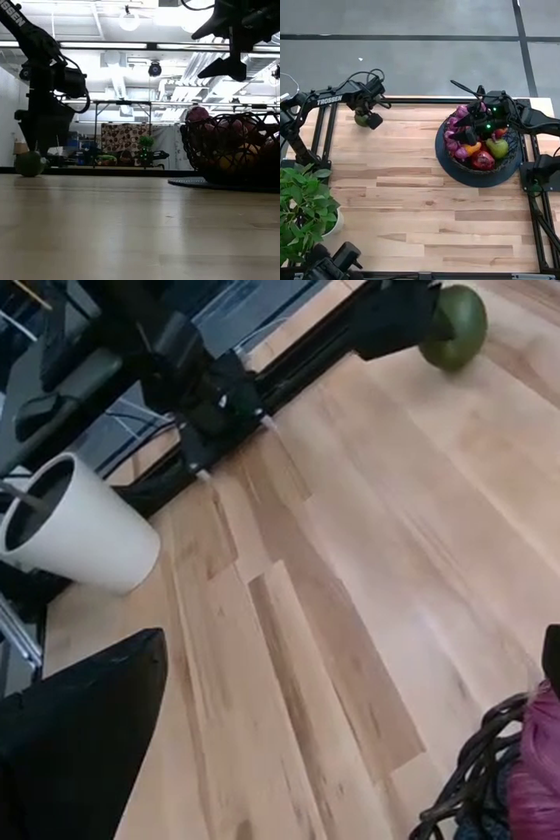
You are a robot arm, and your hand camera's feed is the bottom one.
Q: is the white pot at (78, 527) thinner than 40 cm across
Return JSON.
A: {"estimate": true}
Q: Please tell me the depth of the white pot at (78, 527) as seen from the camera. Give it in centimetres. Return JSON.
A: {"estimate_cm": 52.5}
